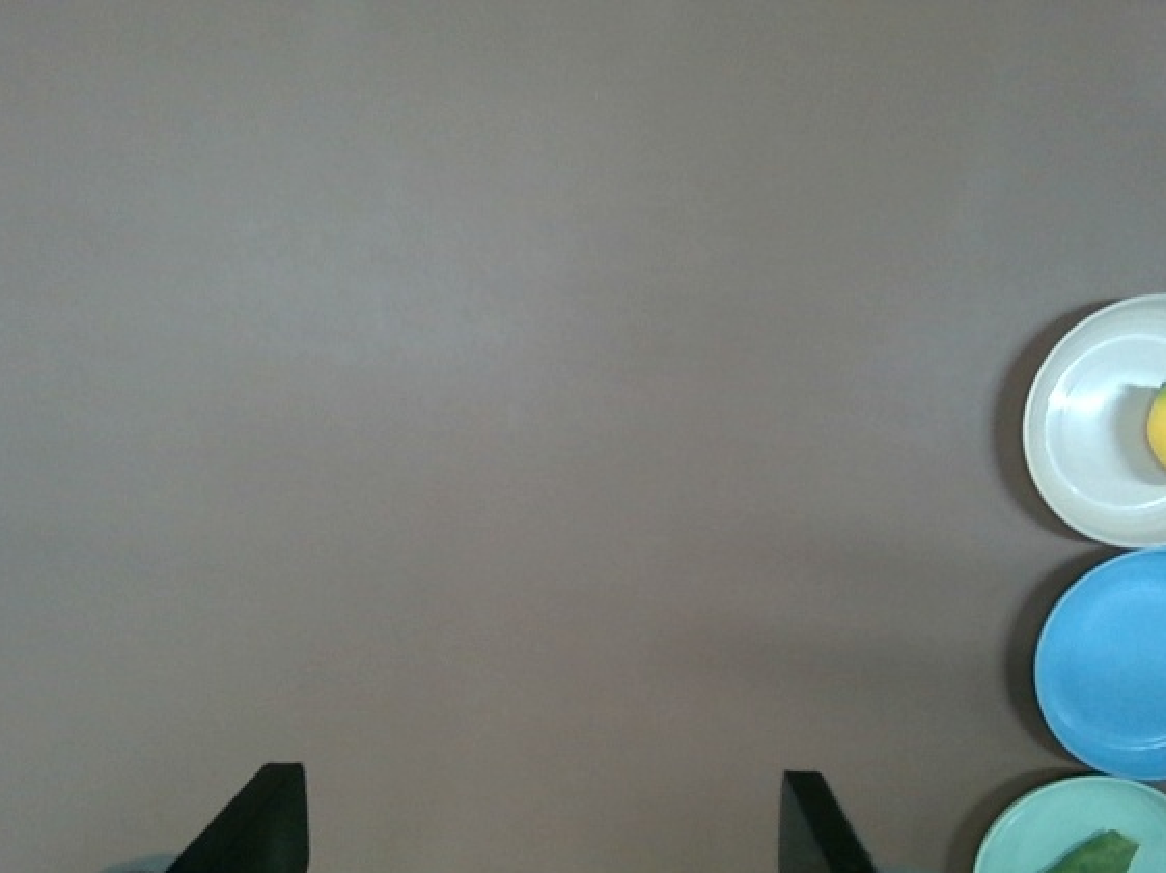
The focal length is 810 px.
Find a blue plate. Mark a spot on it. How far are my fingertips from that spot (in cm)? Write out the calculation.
Where the fingertips would meet: at (545, 810), depth: about 16.4 cm
Blue plate: at (1144, 652), depth: about 66.8 cm
Forward = object depth - fingertip depth = 66.8 - 16.4 = 50.4 cm
Right of the fingertips: about 47.0 cm
Down from the fingertips: about 6.0 cm
Total distance = sqrt(forward^2 + right^2 + down^2) = sqrt(50.4^2 + 47.0^2 + 6.0^2) = 69.2 cm
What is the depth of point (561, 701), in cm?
69.7
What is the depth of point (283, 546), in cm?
68.7
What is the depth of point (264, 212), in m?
0.652
